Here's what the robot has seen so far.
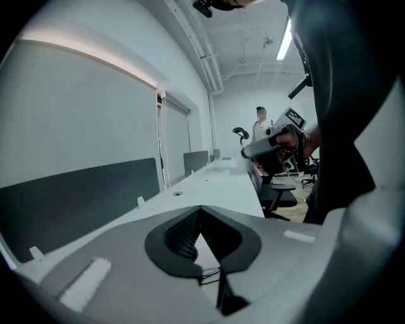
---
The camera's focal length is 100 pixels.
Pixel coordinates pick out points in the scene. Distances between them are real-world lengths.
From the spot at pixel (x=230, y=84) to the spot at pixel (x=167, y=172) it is 10.5 ft.
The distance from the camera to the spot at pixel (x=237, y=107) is 8.5 ft.
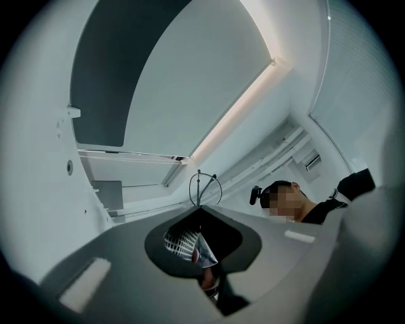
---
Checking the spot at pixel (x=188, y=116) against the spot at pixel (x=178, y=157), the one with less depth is the spot at pixel (x=188, y=116).
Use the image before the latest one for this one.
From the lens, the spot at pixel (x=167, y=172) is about 3.6 ft away.
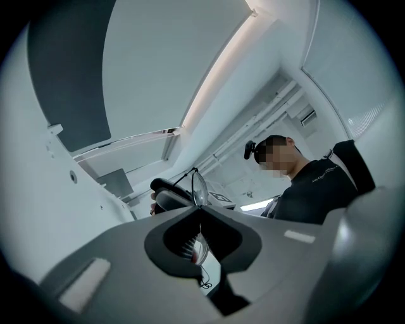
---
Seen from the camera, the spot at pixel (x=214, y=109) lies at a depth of 3.1 ft.
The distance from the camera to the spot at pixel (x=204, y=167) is 9.4 ft.
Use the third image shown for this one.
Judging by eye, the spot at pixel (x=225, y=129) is 6.5 ft from the camera.
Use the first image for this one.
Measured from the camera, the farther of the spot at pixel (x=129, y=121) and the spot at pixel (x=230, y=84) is the spot at pixel (x=230, y=84).
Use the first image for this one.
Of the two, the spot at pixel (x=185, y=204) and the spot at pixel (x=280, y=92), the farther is the spot at pixel (x=280, y=92).
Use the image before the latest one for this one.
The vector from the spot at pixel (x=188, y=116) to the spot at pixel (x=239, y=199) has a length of 6.6 ft.
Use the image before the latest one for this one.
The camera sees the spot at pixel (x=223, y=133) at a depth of 2.9 ft.
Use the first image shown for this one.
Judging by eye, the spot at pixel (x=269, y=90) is 7.2 ft from the camera.
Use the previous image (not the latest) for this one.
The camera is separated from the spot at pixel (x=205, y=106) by 2.2 ft.
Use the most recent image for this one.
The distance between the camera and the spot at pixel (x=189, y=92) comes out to 2.4 ft.
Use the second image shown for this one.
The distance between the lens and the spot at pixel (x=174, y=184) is 5.2 ft.
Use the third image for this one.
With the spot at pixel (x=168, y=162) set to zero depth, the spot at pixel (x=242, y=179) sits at 1.5 ft.
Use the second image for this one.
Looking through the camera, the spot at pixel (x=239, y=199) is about 6.5 ft away.
